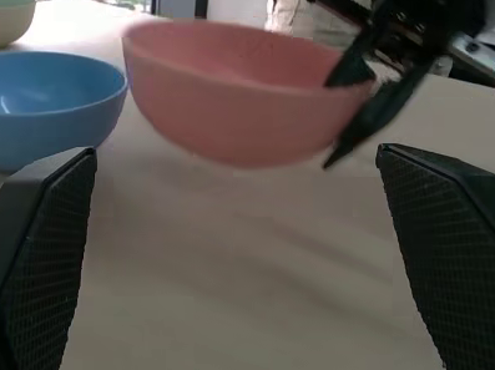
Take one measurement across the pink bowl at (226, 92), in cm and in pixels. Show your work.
Physical span ≈ 11.6 cm
Edge pixels: (127, 71), (349, 120)
Span in pixels = sqrt((349 - 127)^2 + (120 - 71)^2) = 227 px
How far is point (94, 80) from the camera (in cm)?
37.1
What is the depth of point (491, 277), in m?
0.066
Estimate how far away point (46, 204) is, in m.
0.074
